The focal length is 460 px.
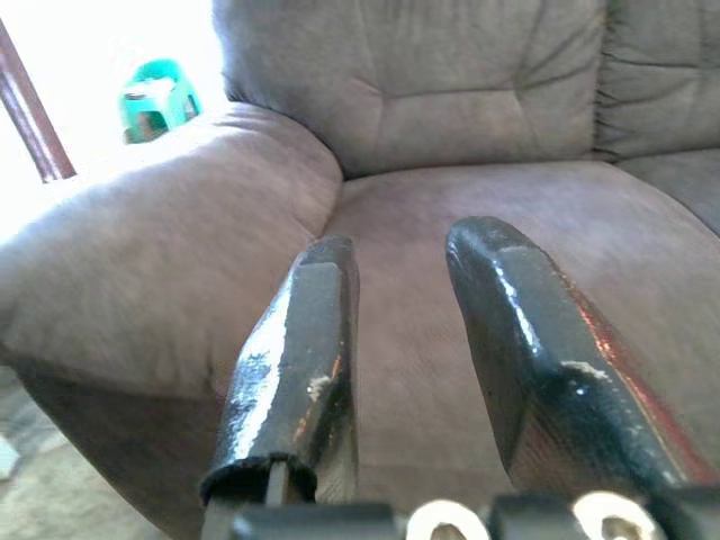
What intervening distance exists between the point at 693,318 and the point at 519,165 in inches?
15.21

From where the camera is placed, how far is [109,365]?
33.6 centimetres

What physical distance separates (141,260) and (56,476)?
0.75m

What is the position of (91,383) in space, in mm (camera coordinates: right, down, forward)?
(-212, 98, 355)

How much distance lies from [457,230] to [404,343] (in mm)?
330

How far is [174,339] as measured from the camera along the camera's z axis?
33.9 cm

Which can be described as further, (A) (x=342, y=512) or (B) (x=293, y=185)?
(B) (x=293, y=185)

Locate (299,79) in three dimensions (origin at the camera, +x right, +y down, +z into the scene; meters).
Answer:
(-0.097, -0.296, 0.740)

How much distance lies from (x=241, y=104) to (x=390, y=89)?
0.26 m

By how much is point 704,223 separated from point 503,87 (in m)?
0.36

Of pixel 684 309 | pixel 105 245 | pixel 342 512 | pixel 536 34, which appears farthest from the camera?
pixel 536 34

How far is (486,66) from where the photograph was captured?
28.76 inches

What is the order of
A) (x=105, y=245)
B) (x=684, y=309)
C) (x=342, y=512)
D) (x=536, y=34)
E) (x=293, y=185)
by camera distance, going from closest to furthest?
(x=342, y=512) < (x=105, y=245) < (x=684, y=309) < (x=293, y=185) < (x=536, y=34)

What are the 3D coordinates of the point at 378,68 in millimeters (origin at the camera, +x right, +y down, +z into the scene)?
(31, -312, 735)

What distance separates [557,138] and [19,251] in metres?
0.75

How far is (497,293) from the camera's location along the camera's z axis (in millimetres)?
69

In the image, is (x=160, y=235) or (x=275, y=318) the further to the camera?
(x=160, y=235)

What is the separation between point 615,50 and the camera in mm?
736

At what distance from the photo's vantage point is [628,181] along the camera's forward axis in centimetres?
64.5

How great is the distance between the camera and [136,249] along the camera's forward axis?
359 mm

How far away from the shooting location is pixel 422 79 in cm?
73.5

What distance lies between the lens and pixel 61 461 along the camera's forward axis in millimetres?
867

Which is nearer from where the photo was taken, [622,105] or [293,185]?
[293,185]
